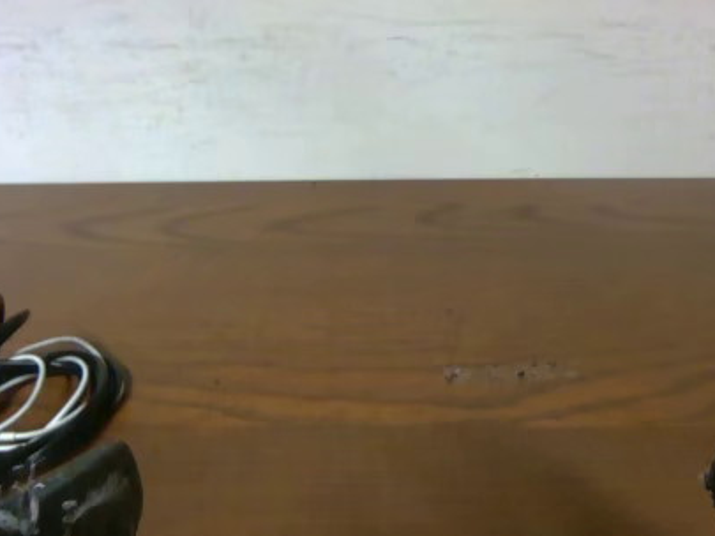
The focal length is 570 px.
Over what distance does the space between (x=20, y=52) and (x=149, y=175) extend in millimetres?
163

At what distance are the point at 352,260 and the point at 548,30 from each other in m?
0.289

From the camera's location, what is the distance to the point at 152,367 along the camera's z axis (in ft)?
1.212

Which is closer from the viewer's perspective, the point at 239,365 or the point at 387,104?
the point at 239,365

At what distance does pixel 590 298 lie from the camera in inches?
16.00

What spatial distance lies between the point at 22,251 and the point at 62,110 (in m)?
0.194

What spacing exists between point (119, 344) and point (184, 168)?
0.979 ft

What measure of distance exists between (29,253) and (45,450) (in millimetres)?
247

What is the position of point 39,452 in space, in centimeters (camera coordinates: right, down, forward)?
(-16.4, 9.6, 30.9)

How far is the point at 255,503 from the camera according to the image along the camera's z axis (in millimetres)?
279

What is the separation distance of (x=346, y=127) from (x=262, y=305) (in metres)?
0.253

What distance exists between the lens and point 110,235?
52.2 cm

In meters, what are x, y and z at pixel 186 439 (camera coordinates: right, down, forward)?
(-0.092, 0.093, 0.316)

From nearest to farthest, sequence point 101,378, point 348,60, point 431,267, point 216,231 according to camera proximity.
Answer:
point 101,378
point 431,267
point 216,231
point 348,60

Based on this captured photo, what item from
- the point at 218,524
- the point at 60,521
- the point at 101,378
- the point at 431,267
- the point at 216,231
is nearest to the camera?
the point at 60,521

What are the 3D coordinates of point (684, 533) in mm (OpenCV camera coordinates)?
(151, 123, 247)

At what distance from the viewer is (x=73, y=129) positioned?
2.082 feet

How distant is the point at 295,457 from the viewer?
30.2 cm

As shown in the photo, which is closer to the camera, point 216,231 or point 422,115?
point 216,231

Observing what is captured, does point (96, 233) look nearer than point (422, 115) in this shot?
Yes

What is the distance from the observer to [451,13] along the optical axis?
20.88 inches

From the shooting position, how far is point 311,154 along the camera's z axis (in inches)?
24.26

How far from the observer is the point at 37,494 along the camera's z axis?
7.7 centimetres
